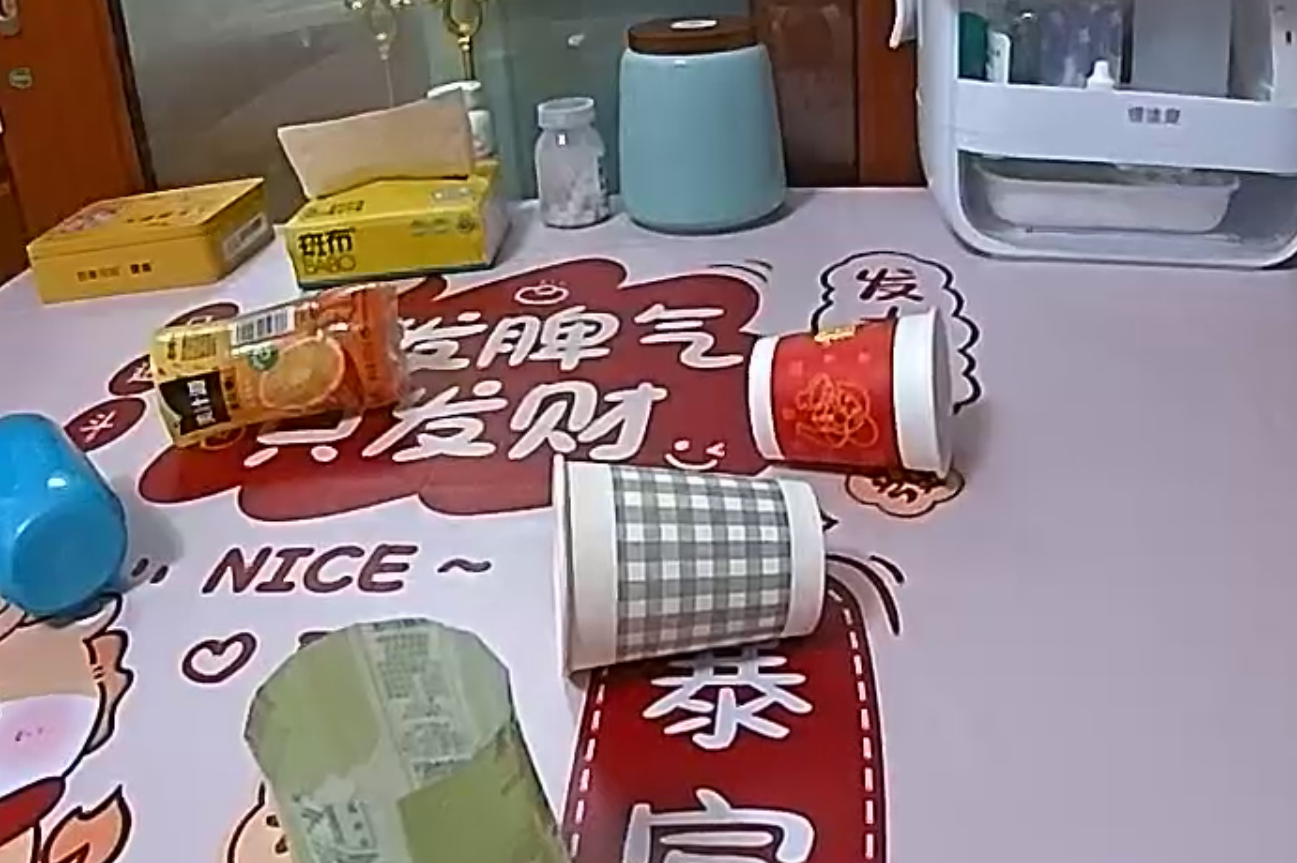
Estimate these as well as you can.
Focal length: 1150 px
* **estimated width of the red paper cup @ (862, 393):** 57 mm
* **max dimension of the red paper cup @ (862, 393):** 82 mm
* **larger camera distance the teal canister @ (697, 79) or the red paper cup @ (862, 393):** the teal canister
